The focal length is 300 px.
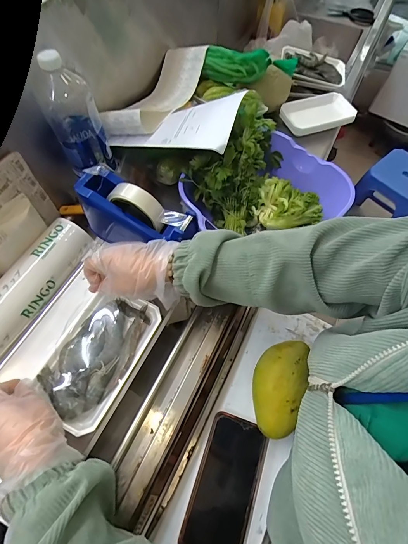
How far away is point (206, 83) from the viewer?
0.766m

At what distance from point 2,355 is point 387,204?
187.0cm

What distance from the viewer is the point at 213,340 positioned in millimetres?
452

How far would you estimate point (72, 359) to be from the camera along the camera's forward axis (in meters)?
0.411

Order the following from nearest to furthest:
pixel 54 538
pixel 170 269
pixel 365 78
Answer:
pixel 54 538
pixel 170 269
pixel 365 78

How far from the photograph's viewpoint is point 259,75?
30.29 inches

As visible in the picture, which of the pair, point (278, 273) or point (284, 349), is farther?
point (284, 349)

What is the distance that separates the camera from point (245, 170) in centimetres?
61.5

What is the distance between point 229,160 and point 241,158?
0.035 meters

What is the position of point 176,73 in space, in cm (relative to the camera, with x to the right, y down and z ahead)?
(-7.1, -50.8, 75.7)

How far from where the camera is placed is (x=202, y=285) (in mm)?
371

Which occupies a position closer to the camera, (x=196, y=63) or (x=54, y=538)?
(x=54, y=538)

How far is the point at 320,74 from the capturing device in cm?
88.5

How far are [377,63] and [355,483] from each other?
8.248 ft

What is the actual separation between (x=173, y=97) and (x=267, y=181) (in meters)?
0.310

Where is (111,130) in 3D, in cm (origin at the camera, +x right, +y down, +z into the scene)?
(-18.9, -29.0, 60.8)

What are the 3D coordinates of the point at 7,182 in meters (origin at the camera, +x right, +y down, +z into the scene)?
(-0.325, -0.148, 0.491)

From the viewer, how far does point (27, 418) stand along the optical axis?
32.0 centimetres

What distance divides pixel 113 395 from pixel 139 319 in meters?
0.108

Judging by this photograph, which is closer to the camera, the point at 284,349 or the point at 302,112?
the point at 284,349

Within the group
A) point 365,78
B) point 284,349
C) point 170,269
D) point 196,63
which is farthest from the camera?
point 365,78

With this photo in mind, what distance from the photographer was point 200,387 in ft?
1.364

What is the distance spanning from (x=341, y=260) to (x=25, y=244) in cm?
52.7
